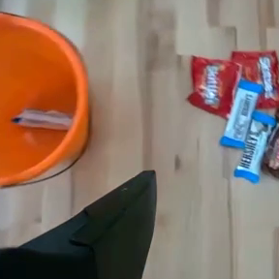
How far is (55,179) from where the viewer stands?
1.491ft

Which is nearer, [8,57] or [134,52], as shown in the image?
[8,57]

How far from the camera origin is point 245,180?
0.413 m

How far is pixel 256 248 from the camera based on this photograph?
1.319 feet

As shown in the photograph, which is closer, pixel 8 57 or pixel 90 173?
pixel 8 57

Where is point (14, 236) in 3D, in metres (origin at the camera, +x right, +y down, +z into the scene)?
(-0.162, 0.128, 0.455)

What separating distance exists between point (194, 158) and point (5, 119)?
0.250 meters

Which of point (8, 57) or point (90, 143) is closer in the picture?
point (8, 57)

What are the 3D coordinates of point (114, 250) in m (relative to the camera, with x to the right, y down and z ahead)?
(-0.005, 0.024, 0.070)

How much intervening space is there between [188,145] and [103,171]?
0.120 metres

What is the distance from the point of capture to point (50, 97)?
0.451 metres

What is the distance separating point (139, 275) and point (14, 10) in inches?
19.40

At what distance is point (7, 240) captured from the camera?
0.456 meters

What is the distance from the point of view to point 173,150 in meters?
0.433

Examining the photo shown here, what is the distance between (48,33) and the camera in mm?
330

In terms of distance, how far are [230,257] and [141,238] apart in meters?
0.363

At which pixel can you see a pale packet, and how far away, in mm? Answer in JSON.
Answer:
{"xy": [42, 119], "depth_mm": 436}

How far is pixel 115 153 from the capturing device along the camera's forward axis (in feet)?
1.462
